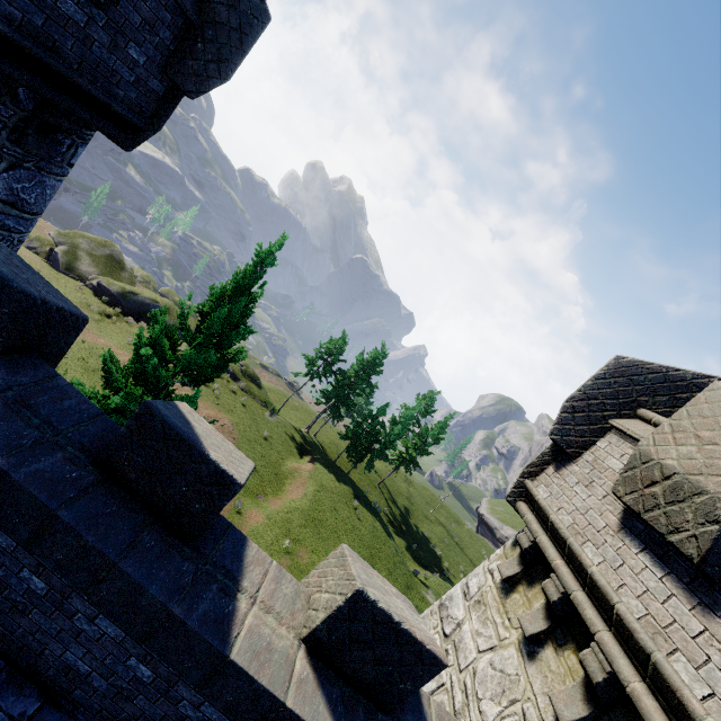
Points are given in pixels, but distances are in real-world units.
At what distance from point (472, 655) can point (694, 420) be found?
4.47 m

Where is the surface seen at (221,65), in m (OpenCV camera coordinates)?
(-2.22, -4.71, 5.76)

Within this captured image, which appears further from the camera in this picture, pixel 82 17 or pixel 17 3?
pixel 82 17

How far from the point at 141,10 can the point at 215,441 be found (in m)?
5.65

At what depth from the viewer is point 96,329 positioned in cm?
3300

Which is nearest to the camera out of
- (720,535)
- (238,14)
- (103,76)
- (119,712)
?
(720,535)

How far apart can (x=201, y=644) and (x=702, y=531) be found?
15.8 ft

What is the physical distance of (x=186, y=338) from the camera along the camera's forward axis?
1010 cm

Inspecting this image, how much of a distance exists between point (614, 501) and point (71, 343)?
7.63m

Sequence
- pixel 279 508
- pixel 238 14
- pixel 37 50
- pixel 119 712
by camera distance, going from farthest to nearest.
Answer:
pixel 279 508 → pixel 238 14 → pixel 37 50 → pixel 119 712

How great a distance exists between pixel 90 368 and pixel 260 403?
1564cm

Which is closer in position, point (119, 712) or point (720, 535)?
point (720, 535)

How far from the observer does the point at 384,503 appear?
43.6 metres

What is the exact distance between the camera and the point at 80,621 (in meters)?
3.45

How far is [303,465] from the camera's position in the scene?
111 ft

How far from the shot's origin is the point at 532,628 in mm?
4781

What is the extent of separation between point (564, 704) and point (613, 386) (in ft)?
14.3

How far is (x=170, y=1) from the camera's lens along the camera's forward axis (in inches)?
193

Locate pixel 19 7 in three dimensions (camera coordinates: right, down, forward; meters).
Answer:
(-3.58, -3.71, 3.78)

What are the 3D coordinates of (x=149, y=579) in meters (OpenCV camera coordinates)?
(-1.99, 2.06, 3.39)

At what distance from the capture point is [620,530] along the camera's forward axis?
4457 mm

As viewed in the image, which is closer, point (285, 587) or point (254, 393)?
point (285, 587)

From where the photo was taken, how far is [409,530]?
43250 mm
